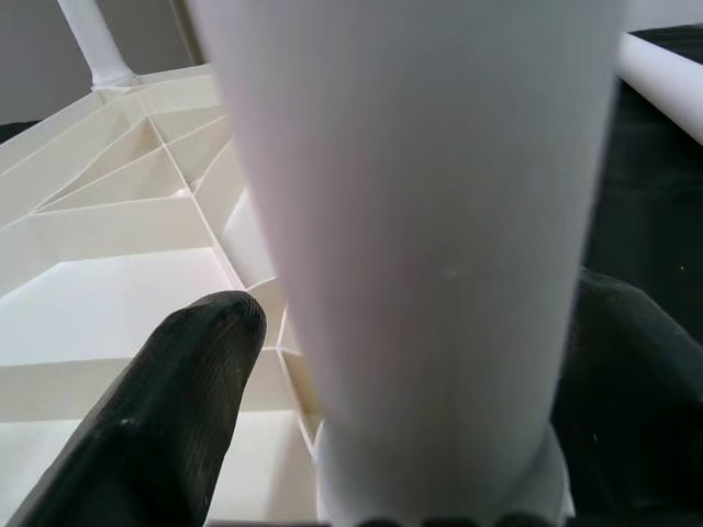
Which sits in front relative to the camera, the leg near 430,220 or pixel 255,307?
the leg near 430,220
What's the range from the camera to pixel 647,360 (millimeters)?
61 millimeters or so.
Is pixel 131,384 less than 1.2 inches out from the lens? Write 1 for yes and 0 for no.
0
